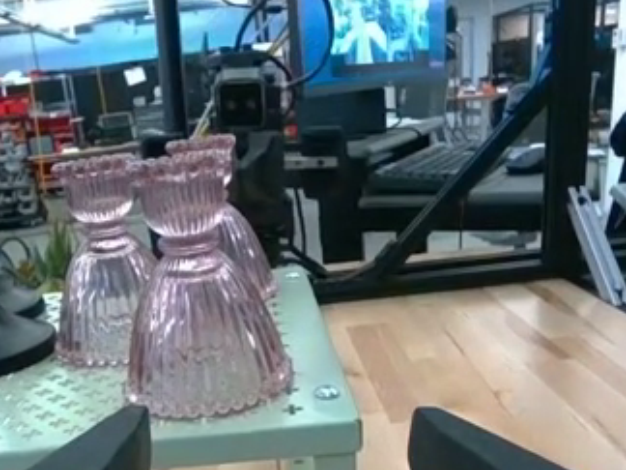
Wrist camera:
fingertips → the pink holders at <205, 298>: 14.3 centimeters
